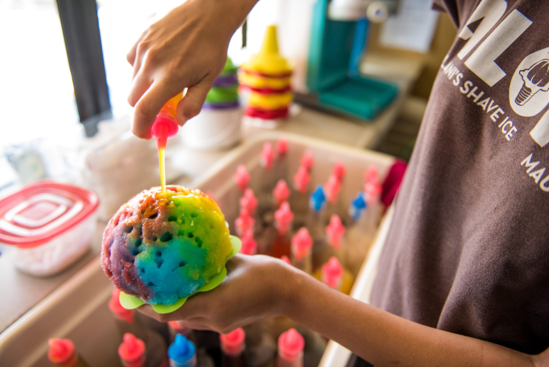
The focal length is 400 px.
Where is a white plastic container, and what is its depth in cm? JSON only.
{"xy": [213, 129], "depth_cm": 80.0}
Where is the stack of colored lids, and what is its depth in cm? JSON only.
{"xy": [268, 80], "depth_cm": 94.3}
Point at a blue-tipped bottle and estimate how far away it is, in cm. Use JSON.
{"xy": [316, 225], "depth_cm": 76.2}
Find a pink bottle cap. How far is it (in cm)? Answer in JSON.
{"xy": [332, 272], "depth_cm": 57.9}
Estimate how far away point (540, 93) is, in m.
0.332
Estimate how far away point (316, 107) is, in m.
1.095
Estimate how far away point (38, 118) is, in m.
0.832
